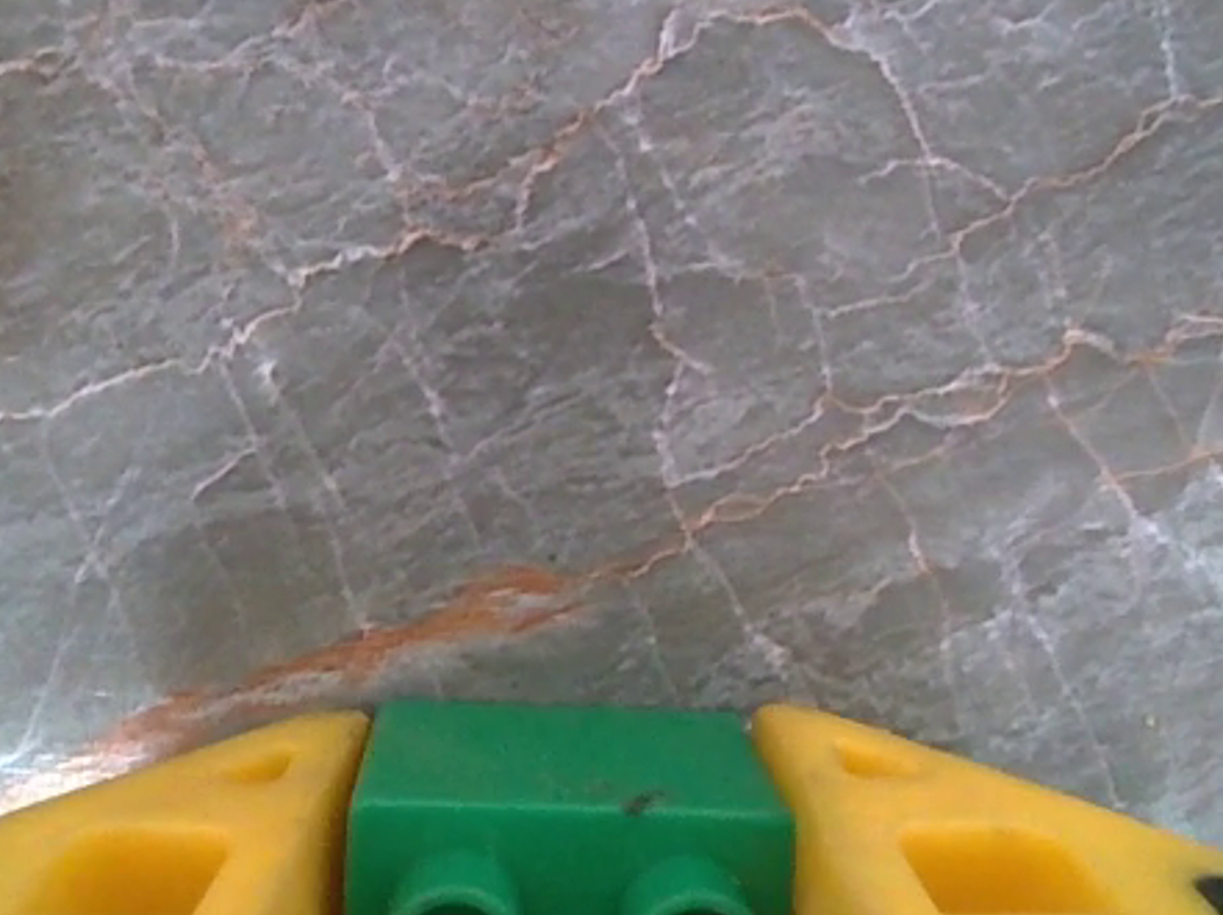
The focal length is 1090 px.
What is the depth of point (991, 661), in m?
0.096
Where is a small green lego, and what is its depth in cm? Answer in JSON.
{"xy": [564, 805], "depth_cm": 7.5}
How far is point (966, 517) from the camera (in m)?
0.095
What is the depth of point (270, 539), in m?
0.092
